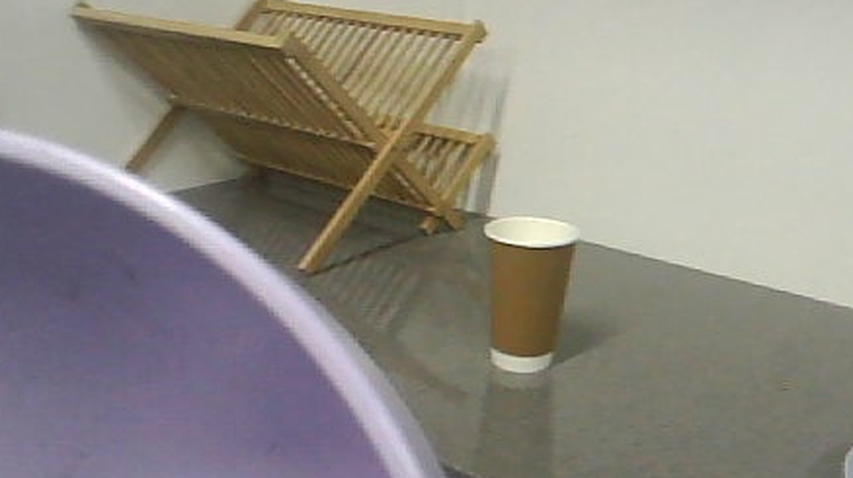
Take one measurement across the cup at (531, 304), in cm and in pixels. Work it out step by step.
True size ≈ 15.2 cm
Endpoints: (531, 217), (531, 371)
Apparent size = 371 − 217 = 154 px
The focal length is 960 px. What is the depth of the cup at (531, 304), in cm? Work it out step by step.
Distance = focal length × true size ÷ apparent size = 960 × 15.2 ÷ 154 = 94.8 cm
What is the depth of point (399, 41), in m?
1.352
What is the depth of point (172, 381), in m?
0.145
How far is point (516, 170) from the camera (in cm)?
139.2
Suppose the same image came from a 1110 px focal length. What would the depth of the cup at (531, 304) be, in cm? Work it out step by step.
Distance = focal length × true size ÷ apparent size = 1110 × 15.2 ÷ 154 = 109.6 cm
